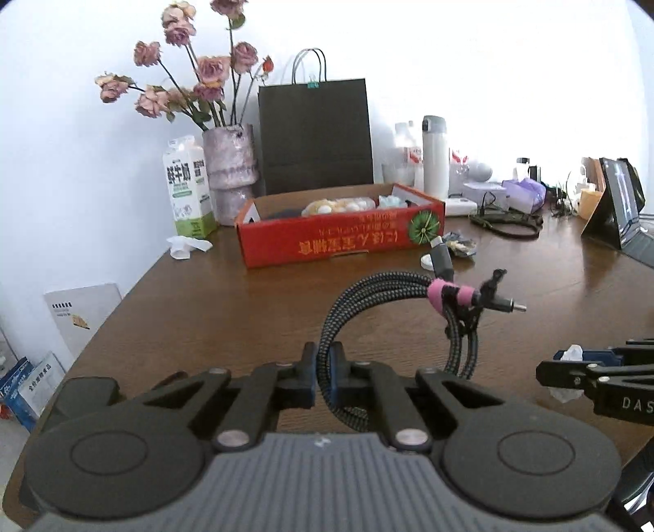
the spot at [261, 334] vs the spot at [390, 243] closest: spot at [261, 334]
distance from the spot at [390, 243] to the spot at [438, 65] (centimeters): 61.5
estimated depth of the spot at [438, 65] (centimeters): 66.7
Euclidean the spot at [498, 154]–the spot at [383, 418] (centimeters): 98.6
